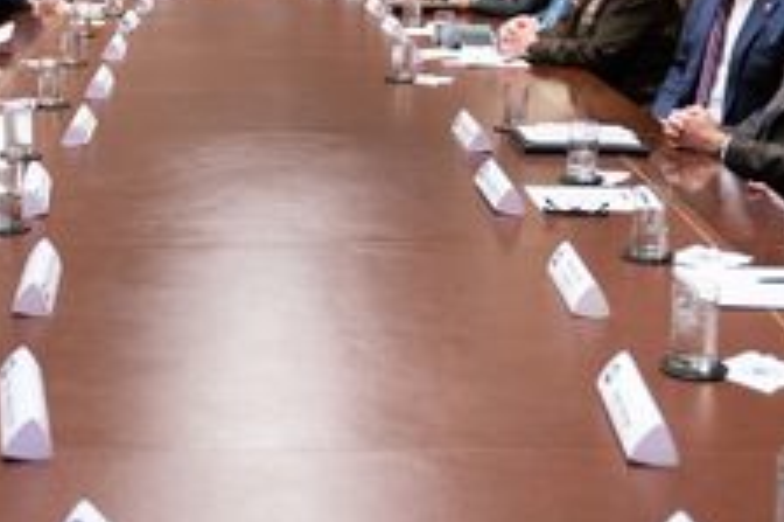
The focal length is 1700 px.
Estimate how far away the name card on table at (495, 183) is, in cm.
305.9
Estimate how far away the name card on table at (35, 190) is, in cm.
297.3
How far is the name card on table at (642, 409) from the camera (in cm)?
190.2
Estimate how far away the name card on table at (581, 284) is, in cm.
240.0
